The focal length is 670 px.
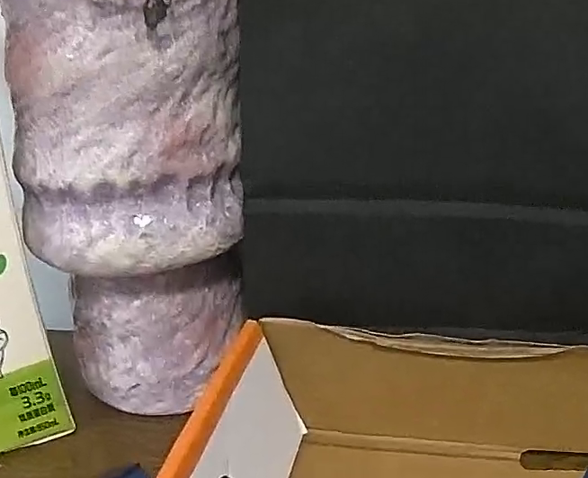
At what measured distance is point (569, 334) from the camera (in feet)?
0.966

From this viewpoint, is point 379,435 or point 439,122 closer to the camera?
point 439,122

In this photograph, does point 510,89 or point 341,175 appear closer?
point 510,89

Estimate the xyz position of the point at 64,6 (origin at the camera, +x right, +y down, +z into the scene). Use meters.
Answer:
(-0.099, -0.099, 0.263)

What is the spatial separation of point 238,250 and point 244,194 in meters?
0.047

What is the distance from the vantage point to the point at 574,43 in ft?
0.829

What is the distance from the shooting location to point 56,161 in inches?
11.42

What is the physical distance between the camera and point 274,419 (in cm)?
29.9

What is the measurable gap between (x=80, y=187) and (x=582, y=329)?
24.0 cm

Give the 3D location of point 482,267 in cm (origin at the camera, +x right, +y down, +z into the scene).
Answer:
(8.4, 1.2, 29.4)

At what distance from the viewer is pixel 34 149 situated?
0.294 meters

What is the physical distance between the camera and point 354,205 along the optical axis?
0.295 meters

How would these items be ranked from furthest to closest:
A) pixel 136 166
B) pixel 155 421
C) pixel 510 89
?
pixel 155 421 → pixel 136 166 → pixel 510 89

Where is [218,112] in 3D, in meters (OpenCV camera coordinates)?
(-0.035, -0.058, 0.305)

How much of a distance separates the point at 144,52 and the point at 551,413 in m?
0.247

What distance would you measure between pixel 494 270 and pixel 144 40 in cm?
18.4

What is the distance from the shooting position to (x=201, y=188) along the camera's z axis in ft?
1.020

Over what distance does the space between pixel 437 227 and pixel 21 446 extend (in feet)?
0.801

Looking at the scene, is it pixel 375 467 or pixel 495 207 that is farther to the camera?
pixel 375 467

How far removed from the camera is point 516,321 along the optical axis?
298 millimetres

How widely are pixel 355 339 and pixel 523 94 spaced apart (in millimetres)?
132

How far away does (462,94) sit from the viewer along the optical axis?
271 mm

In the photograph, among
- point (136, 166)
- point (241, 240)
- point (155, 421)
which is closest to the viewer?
point (136, 166)
